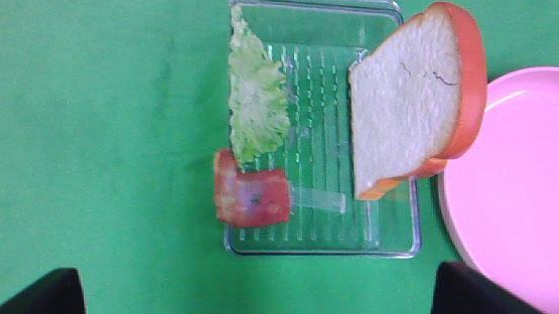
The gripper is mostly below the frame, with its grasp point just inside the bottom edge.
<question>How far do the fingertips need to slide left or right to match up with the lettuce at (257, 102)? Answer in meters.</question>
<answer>0.004 m right</answer>
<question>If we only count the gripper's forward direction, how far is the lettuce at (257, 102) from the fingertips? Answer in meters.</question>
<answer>About 0.280 m</answer>
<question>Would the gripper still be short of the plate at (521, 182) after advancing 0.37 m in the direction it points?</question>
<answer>Nope</answer>
